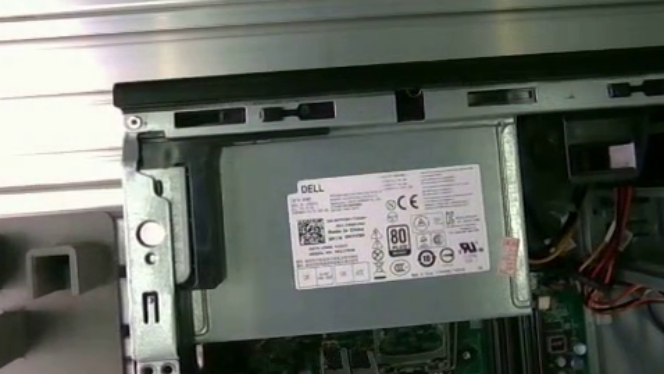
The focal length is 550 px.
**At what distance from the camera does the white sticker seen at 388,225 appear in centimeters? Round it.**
about 22cm

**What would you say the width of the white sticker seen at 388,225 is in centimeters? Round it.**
about 4cm

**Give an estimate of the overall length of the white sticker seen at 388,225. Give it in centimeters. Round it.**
about 8cm

